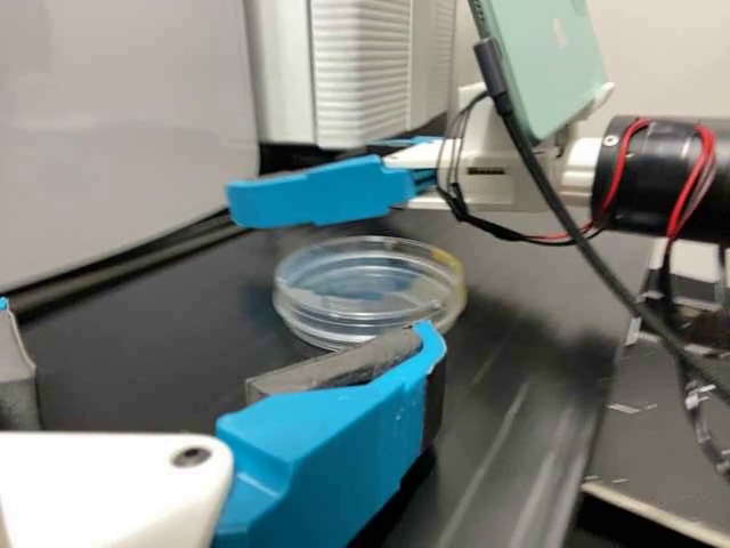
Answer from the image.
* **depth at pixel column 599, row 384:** 19.5 centimeters
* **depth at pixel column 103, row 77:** 28.8 centimeters
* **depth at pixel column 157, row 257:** 34.4 centimeters
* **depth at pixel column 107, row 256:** 31.6 centimeters
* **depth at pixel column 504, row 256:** 31.7 centimeters
